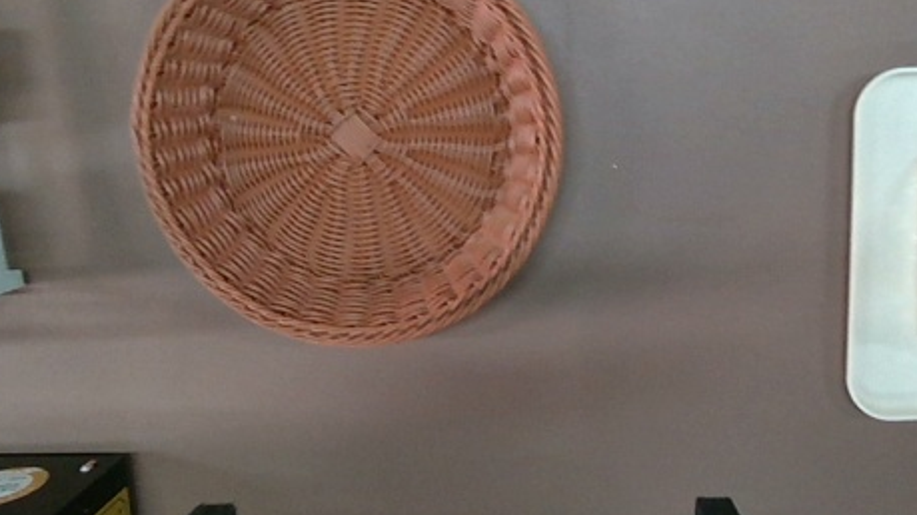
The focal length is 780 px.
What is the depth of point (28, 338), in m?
0.62
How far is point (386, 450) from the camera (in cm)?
61.8
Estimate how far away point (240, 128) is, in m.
0.57
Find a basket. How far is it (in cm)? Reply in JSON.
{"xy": [346, 116], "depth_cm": 56.4}
